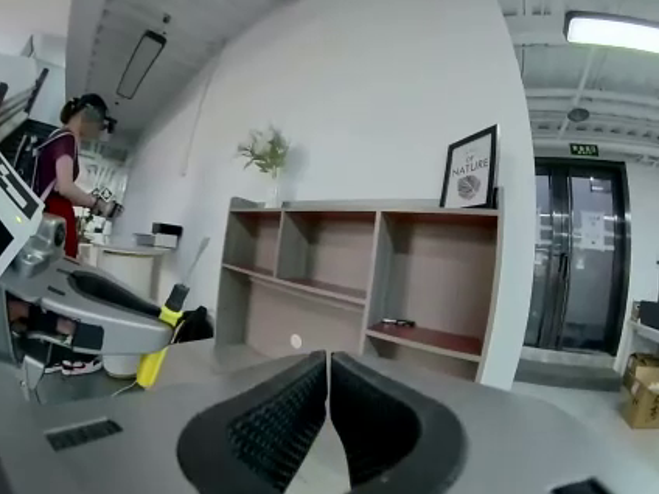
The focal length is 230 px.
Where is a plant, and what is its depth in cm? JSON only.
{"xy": [266, 148], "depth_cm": 81.9}
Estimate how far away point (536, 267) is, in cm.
231.2
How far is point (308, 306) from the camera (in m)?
0.790
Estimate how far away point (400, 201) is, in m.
0.654
